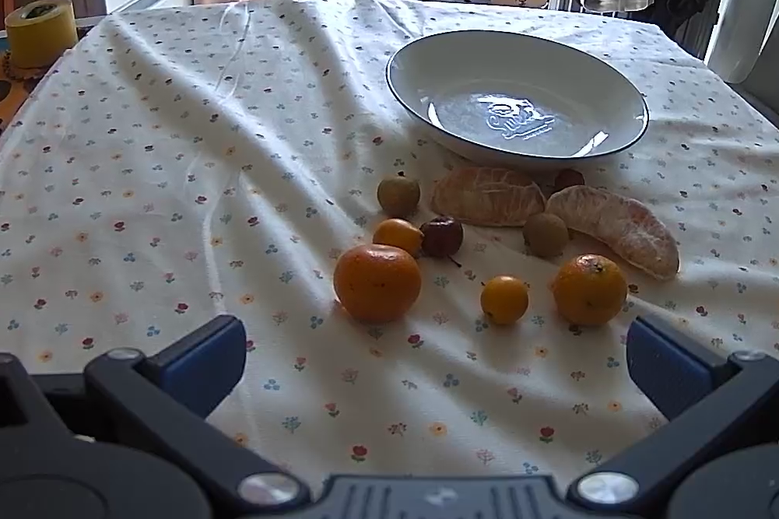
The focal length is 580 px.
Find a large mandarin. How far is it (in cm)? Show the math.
Location: (378, 284)
Edge pixels: (333, 284), (421, 284)
Size in pixels = 421 - 333 = 88 px
Real size: about 4.4 cm
Depth = focal length * real size / size in pixels = 580 * 4.4 / 88 = 29.0 cm
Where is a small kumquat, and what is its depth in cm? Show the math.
Location: (504, 299)
Edge pixels: (504, 275), (504, 325)
Size in pixels = 325 - 275 = 50 px
Real size: about 2.6 cm
Depth = focal length * real size / size in pixels = 580 * 2.6 / 50 = 30.2 cm
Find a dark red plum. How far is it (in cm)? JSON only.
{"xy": [444, 236], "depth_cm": 33.0}
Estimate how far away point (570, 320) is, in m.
0.30
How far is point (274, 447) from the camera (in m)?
0.23
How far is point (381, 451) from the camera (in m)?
0.23
